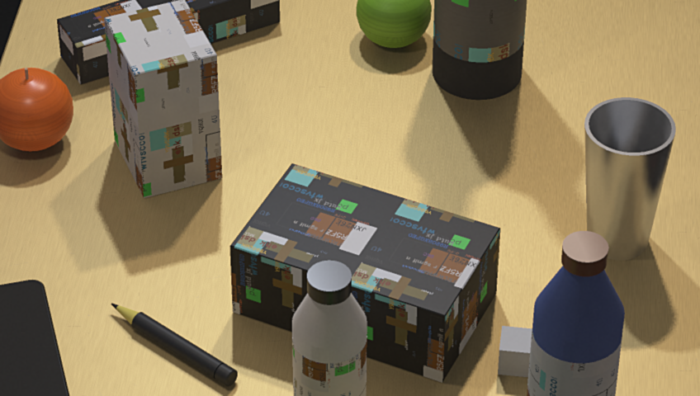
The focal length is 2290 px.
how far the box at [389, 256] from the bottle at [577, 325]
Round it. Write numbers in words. Twenty centimetres.
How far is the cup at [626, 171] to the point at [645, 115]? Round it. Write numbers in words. Six centimetres.
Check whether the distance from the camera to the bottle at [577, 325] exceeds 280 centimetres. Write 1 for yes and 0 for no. 0
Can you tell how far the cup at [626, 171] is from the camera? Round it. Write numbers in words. One hundred sixty-eight centimetres.
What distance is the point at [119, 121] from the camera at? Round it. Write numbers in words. One hundred eighty-two centimetres.
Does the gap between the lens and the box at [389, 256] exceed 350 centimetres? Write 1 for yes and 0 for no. 0
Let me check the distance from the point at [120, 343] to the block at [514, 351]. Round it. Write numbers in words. Twenty-nine centimetres.
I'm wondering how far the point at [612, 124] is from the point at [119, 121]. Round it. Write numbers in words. Thirty-nine centimetres.
